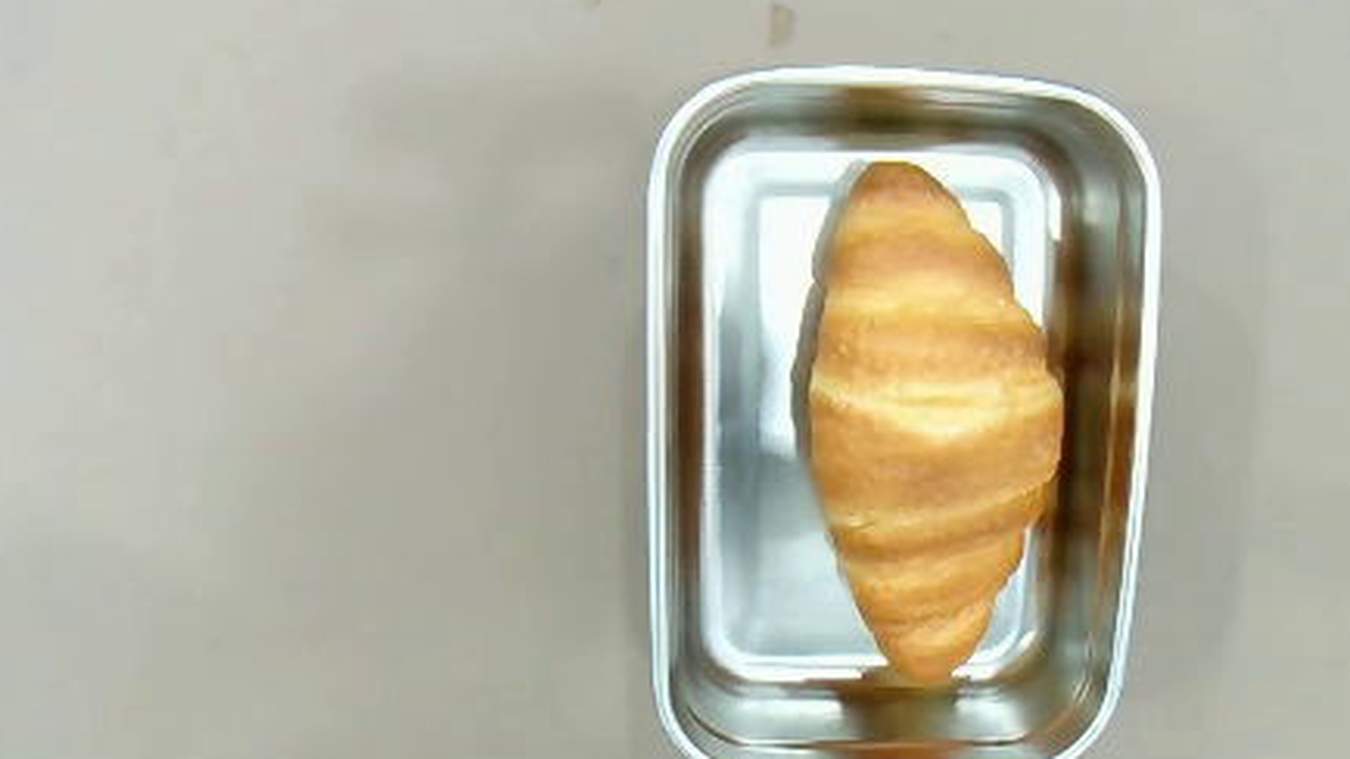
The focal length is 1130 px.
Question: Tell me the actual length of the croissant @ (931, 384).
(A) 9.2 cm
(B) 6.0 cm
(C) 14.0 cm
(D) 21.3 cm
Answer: C

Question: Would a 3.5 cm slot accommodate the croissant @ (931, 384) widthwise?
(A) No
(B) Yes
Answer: A

